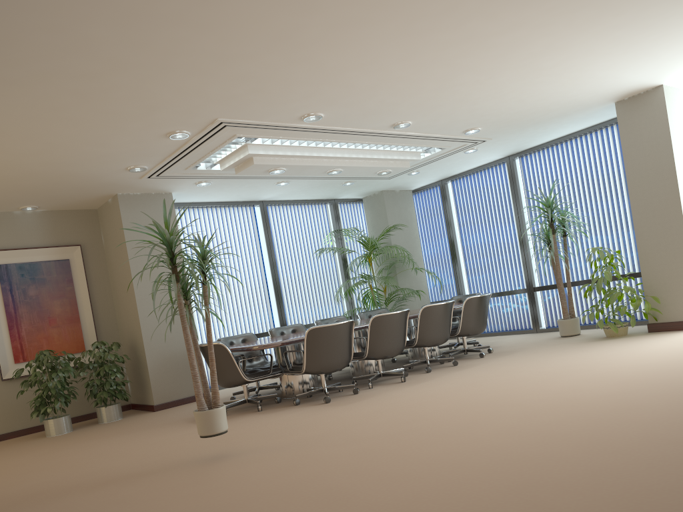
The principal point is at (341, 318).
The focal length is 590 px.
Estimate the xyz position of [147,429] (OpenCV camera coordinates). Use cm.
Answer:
(-221, 126, 668)

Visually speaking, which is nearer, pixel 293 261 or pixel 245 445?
pixel 245 445

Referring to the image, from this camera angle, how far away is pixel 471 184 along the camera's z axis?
1079cm

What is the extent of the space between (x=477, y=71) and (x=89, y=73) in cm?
350

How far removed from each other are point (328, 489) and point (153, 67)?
132 inches

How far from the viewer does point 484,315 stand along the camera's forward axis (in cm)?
812

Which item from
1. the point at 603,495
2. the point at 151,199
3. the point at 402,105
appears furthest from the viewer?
the point at 151,199

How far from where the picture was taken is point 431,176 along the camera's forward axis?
10.6 meters

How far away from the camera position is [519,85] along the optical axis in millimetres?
6321

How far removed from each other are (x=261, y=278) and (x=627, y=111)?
6079 mm

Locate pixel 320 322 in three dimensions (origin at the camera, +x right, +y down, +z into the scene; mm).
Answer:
(-324, 59, 9080)

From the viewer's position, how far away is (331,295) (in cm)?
1117

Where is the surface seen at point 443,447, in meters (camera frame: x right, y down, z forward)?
(0.68, 0.85, 3.88)

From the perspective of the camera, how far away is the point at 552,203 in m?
8.48

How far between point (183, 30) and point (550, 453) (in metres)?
3.59

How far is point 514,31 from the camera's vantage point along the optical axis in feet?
16.0

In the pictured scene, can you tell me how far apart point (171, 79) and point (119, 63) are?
51 centimetres

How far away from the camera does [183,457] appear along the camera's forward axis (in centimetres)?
492

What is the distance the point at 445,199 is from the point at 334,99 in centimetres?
569

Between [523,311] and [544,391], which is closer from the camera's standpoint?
[544,391]

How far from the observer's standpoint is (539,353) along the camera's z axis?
756 centimetres

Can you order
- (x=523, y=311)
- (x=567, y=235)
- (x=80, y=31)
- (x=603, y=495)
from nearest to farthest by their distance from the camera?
(x=603, y=495) < (x=80, y=31) < (x=567, y=235) < (x=523, y=311)

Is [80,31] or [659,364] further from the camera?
[659,364]
